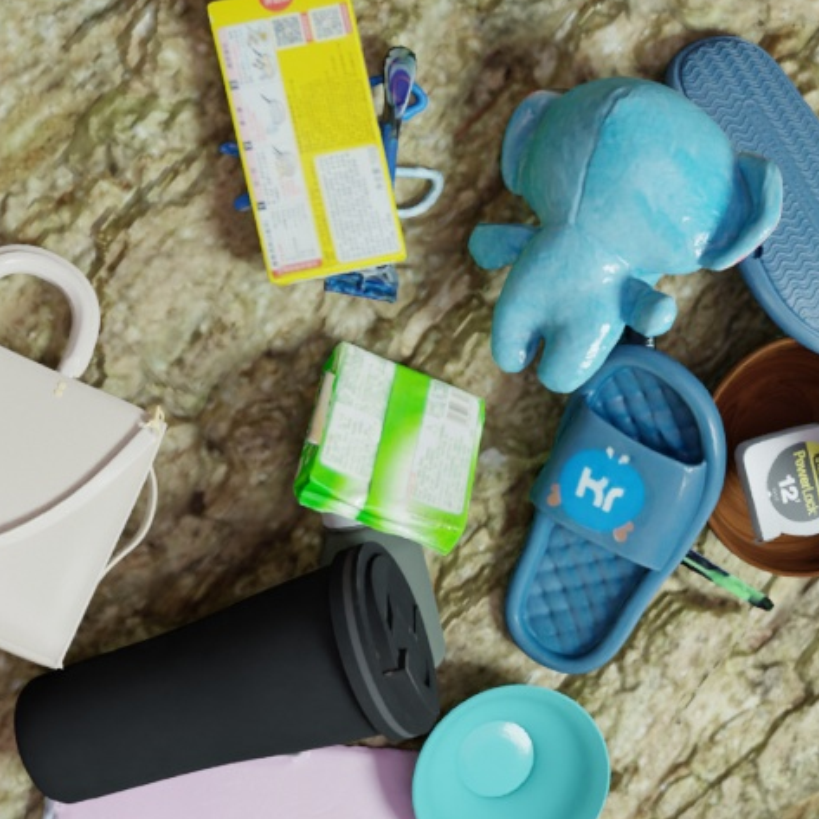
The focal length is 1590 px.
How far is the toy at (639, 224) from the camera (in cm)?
88.5
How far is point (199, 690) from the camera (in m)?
0.80
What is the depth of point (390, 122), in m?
0.87
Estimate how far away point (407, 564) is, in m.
0.89
